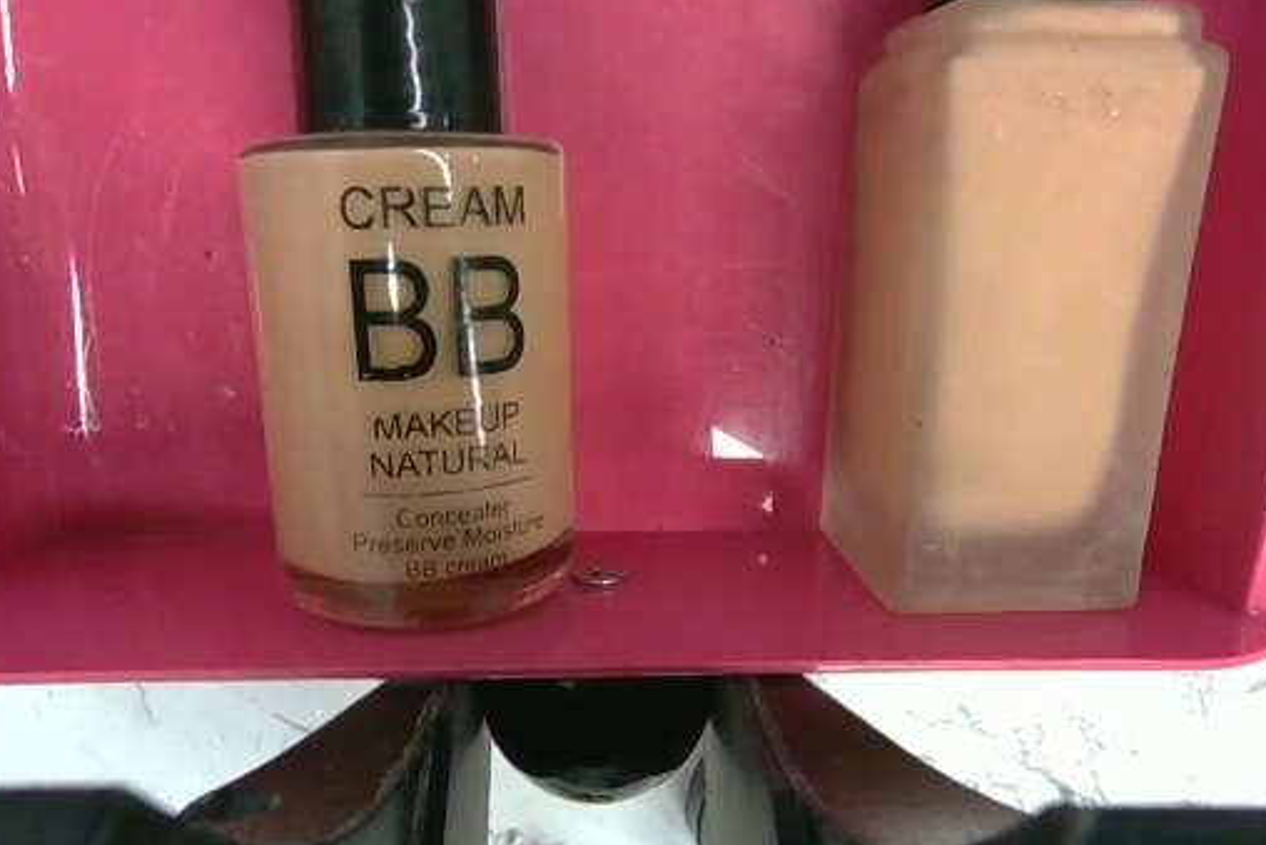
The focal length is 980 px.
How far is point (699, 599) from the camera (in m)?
0.123
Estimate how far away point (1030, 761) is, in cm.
25.4
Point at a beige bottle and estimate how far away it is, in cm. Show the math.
Location: (1037, 118)
Edge pixels: (855, 236), (1190, 266)
Apparent size = √((1190 − 855)² + (266 − 236)²) = 336 px
Physical size ≈ 3.8 cm
Depth = focal length × physical size / apparent size = 980 × 3.8 / 336 = 11.1 cm
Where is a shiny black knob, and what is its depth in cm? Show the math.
Location: (589, 739)
Edge pixels: (497, 740), (699, 740)
Apparent size = 699 − 497 = 202 px
Physical size ≈ 2.6 cm
Depth = focal length × physical size / apparent size = 980 × 2.6 / 202 = 12.6 cm
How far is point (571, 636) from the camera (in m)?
0.113
